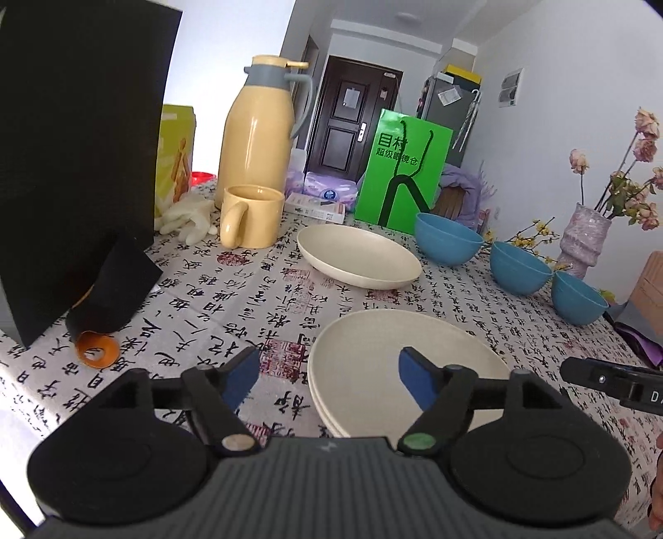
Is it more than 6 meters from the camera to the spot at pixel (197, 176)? no
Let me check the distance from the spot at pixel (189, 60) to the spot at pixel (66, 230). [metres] 3.29
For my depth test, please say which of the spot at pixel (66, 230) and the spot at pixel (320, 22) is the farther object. spot at pixel (320, 22)
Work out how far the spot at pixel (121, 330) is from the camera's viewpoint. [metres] 0.25
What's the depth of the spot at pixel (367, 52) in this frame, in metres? 4.05
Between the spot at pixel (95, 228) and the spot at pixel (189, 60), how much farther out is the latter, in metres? 2.11
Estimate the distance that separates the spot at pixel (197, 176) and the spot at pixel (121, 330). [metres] 3.06
